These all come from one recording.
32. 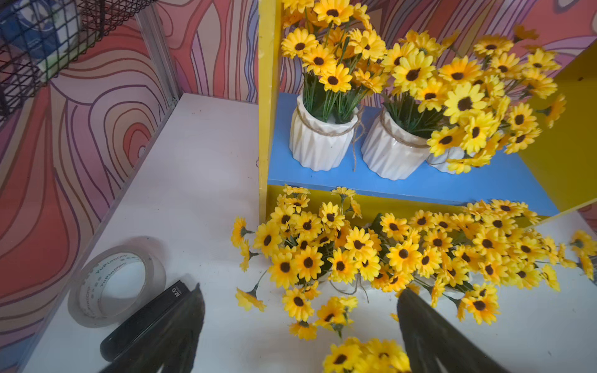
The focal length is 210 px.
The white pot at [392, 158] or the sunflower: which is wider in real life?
white pot
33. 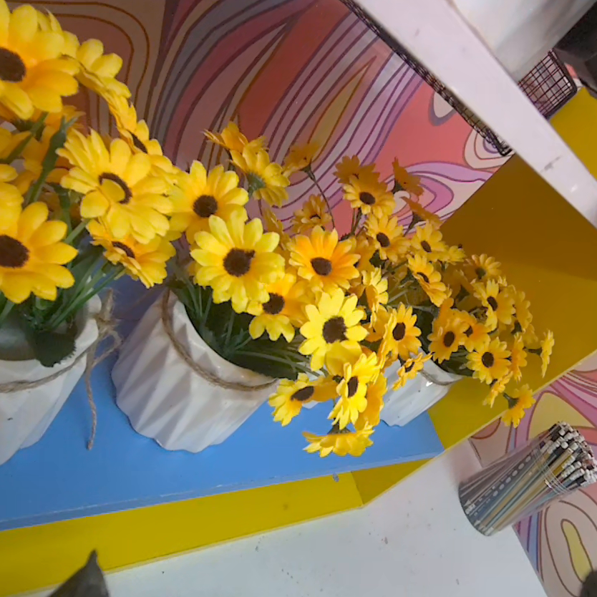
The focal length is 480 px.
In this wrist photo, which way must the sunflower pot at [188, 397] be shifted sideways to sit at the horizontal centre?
right
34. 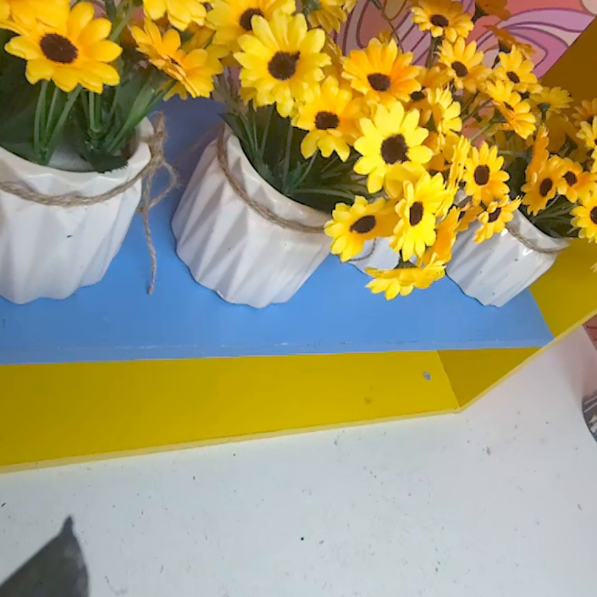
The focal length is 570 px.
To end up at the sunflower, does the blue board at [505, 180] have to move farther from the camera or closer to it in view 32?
closer
